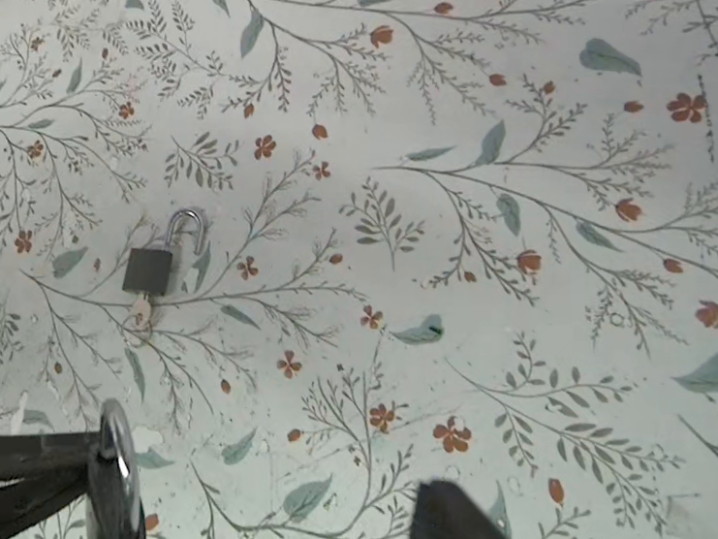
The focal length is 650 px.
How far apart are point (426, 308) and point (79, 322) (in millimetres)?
235

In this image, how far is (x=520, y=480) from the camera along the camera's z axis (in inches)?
14.26

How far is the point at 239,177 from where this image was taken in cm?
43.9

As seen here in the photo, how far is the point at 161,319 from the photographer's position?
0.425 m

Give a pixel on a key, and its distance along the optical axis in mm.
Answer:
(140, 321), 427 mm

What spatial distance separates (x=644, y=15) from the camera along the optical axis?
403 millimetres

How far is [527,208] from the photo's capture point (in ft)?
1.286

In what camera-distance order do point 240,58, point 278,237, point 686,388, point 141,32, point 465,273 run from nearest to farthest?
point 686,388 < point 465,273 < point 278,237 < point 240,58 < point 141,32

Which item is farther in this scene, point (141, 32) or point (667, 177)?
point (141, 32)

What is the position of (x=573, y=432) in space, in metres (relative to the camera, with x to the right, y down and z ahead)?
(0.094, 0.068, 0.362)

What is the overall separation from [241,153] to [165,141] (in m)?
0.066

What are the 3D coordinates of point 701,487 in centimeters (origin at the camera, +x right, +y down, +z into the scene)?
(13.9, 8.3, 34.8)

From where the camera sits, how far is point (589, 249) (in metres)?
0.381

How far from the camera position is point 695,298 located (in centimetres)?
36.5

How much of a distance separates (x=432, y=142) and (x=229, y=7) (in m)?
0.194

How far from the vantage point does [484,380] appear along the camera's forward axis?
376mm

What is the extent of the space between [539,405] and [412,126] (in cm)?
16.1

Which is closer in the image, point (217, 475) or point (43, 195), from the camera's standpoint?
point (217, 475)
